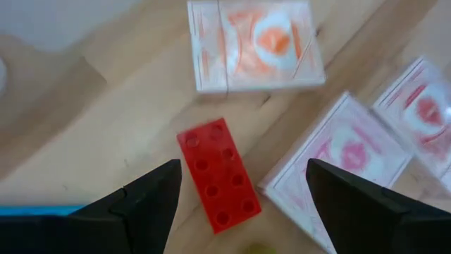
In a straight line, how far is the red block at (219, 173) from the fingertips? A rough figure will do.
0.03 metres

